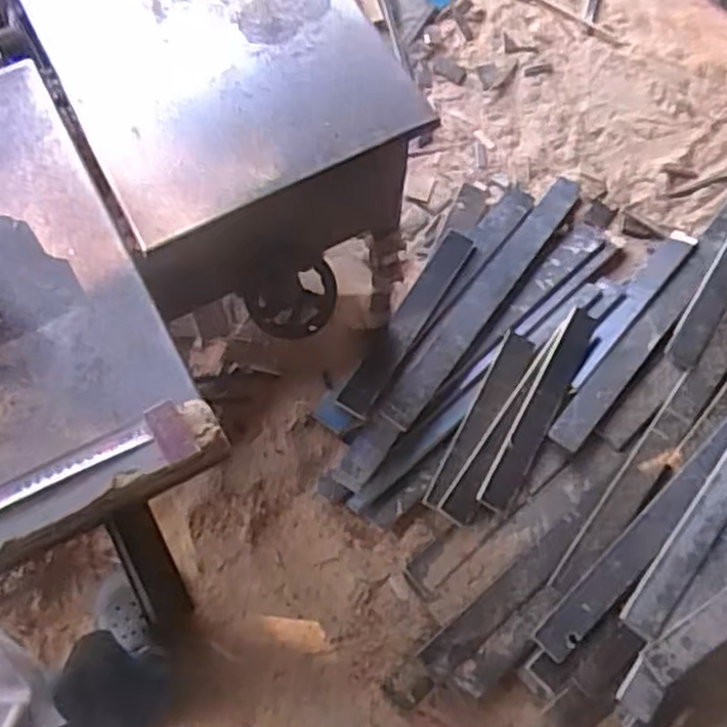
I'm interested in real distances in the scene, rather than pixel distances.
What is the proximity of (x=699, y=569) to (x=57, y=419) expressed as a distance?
1.142 m

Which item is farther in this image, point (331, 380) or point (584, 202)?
point (584, 202)

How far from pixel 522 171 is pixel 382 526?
34.26 inches

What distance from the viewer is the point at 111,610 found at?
1382 mm

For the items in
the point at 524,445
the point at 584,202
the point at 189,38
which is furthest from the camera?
the point at 584,202

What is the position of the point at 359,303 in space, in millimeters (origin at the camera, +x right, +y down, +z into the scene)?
(-7, -113, 1445)

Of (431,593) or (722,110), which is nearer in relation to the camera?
(431,593)

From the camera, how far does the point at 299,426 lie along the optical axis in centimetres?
146.9

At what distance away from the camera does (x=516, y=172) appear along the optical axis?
174.9cm

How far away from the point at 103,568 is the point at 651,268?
128.4 cm

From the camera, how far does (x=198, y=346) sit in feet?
4.469

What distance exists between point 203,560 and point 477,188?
0.988 m

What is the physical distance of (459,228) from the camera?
1.678m

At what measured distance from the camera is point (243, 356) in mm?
1408

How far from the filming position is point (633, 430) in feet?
5.014

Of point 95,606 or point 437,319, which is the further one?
point 437,319

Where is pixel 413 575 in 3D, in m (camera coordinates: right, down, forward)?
(0.094, 0.401, 1.445)

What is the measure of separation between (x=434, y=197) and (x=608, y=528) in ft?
2.612

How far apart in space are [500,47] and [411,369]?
87.2 centimetres

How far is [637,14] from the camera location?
189.9cm

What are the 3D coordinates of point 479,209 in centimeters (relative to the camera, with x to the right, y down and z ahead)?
(25.9, -34.3, 170.3)

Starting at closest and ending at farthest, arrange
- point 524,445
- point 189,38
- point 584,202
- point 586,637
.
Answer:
point 189,38, point 586,637, point 524,445, point 584,202

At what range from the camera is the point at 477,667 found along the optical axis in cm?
137.2
